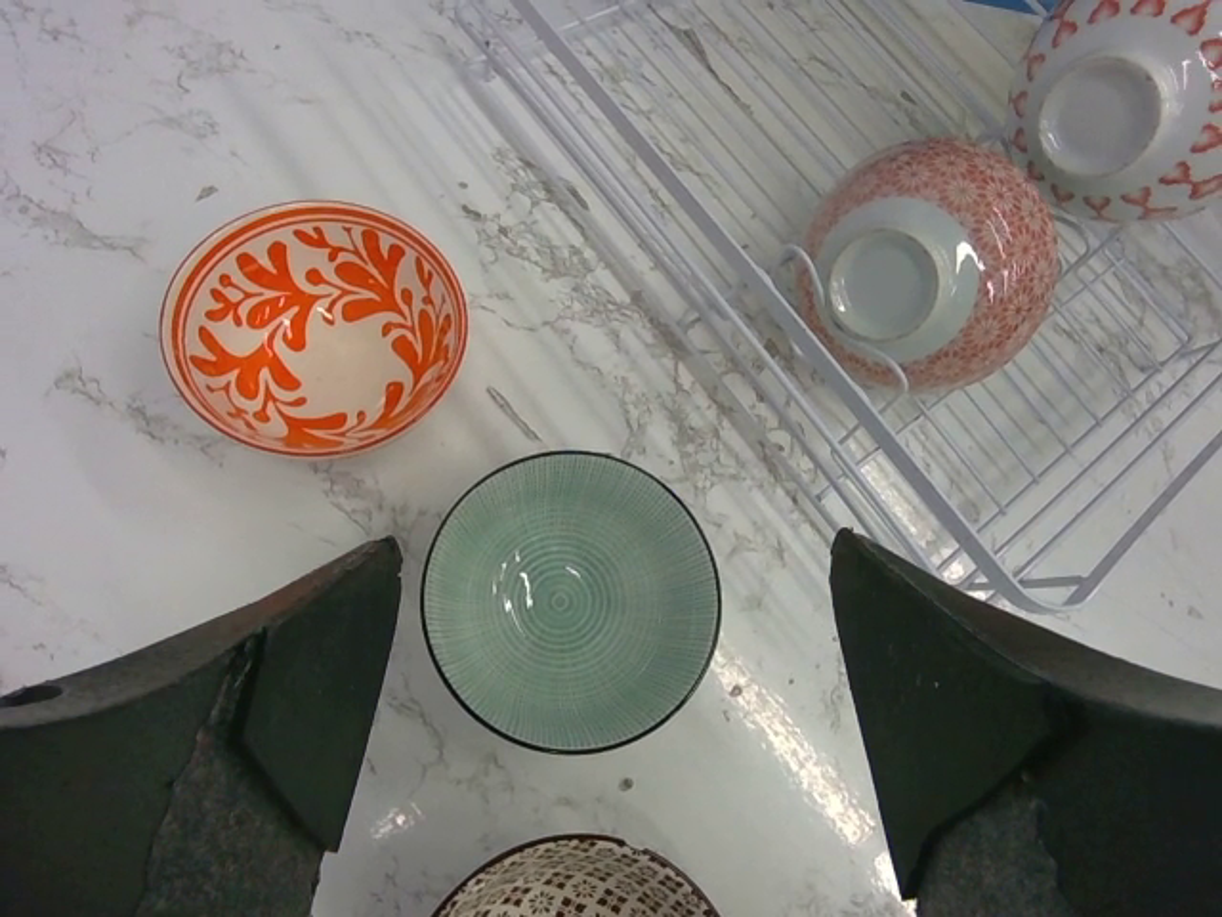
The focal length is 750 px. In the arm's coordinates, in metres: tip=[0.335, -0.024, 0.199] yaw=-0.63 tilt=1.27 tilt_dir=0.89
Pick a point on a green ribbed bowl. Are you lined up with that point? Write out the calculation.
Green ribbed bowl: pixel (569, 600)
Going straight down, the gripper lands at: (554, 662)
Gap right in the picture: about 0.006 m
Gap up in the picture: about 0.026 m
Picture right, in the arm's axes = (cos(yaw), sin(yaw)) = (cos(-0.63), sin(-0.63)) = (0.808, -0.589)
Picture up, in the arm's axes = (-sin(yaw), cos(yaw)) = (0.589, 0.808)
Move = gap right * picture right + gap up * picture up = 0.006 * (0.808, -0.589) + 0.026 * (0.589, 0.808) = (0.020, 0.017) m
New position = tip + move = (0.335, -0.024) + (0.020, 0.017) = (0.355, -0.007) m
Distance to move = sqrt(0.020^2 + 0.017^2) = 0.026 m
Lined up (within 0.02 m)? 0.026 >= 0.02, so no
